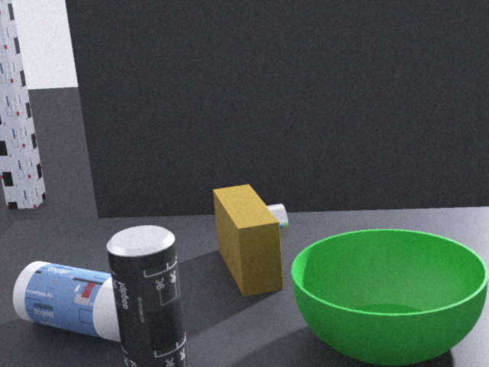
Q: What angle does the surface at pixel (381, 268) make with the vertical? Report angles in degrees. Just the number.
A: 28
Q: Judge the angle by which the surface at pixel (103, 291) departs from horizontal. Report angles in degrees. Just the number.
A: 32
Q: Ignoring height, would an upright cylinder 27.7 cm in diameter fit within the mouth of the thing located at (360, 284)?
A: no
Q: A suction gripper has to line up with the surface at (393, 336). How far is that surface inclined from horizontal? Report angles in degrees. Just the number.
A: 82
